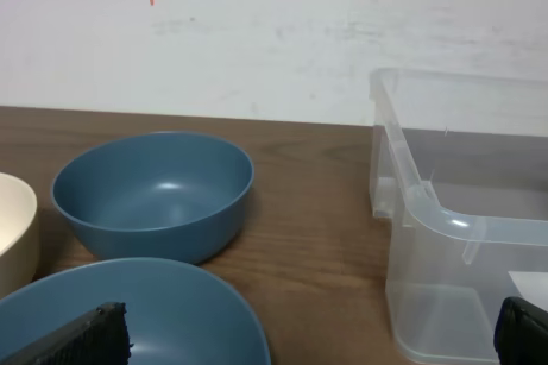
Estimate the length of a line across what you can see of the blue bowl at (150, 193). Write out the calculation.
Real size ≈ 15.4 cm
Edges: (51, 191), (245, 199)
Apparent size = √((245 - 51)² + (199 - 191)²) = 194 px
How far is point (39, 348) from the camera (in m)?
0.071
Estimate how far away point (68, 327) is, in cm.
7.9
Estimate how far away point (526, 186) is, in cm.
46.9
